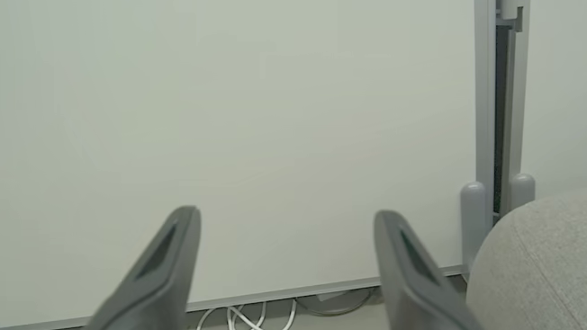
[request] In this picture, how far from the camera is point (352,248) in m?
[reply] 0.768
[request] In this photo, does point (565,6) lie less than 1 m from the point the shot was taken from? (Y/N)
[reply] Y.
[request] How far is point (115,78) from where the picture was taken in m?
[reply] 0.657
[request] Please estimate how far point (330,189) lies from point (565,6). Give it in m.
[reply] 0.421
